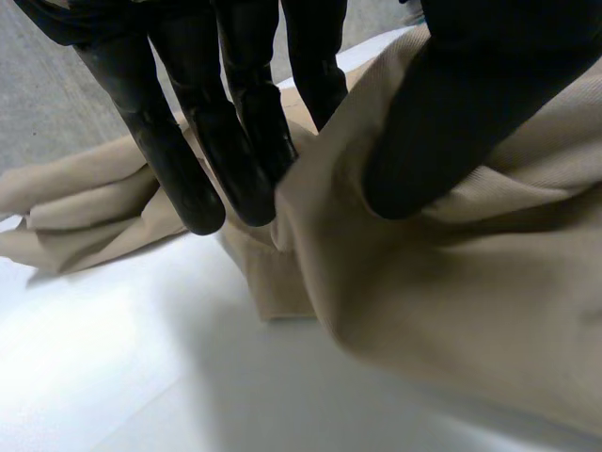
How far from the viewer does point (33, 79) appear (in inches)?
20.44

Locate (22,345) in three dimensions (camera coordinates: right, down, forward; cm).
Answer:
(-16.0, 6.6, 21.0)

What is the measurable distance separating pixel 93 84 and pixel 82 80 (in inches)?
0.60

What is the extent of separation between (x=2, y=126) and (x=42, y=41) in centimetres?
13.2

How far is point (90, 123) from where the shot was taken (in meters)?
0.573

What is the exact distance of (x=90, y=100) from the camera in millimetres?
565

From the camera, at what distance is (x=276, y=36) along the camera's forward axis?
27.95 inches

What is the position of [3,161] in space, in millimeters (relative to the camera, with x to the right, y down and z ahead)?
(-426, -97, 522)

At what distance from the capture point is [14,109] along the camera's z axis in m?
0.516

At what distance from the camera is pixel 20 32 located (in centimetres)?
49.9

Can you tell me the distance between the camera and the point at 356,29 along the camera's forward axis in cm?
81.9

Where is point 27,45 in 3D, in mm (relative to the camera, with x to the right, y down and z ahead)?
(-379, -254, 507)

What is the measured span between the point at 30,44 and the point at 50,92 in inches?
2.48

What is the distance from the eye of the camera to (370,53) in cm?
66.5

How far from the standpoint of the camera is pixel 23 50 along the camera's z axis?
0.506 metres
